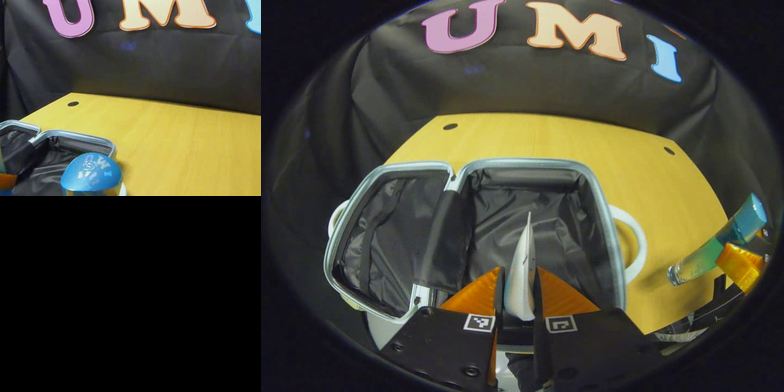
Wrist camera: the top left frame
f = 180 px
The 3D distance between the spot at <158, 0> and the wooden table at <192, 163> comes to 25.4 inches.
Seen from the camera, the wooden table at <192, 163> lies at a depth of 16.0 inches.
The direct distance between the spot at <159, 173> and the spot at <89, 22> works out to 27.2 inches.
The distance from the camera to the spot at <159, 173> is 14.9 inches.
